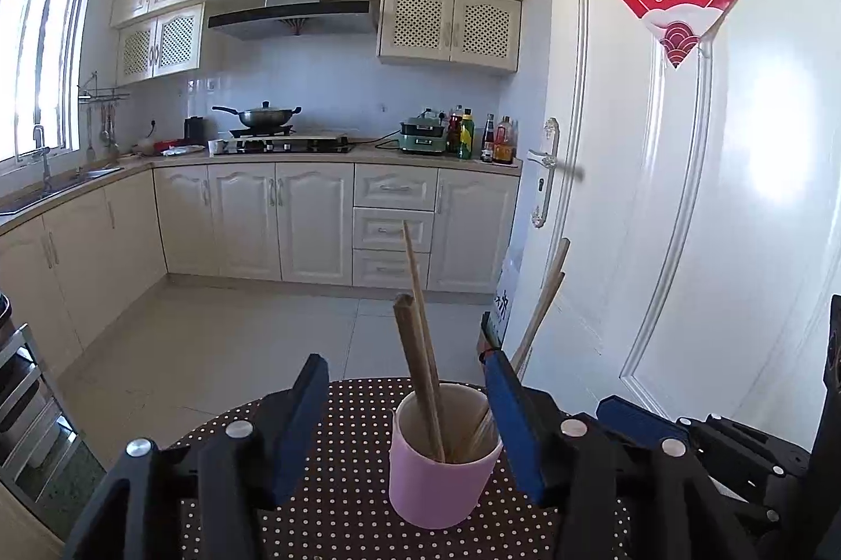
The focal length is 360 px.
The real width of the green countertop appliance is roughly 23.4 cm.
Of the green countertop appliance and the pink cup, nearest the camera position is the pink cup.
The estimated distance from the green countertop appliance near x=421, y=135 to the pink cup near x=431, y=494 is 172.1 cm.
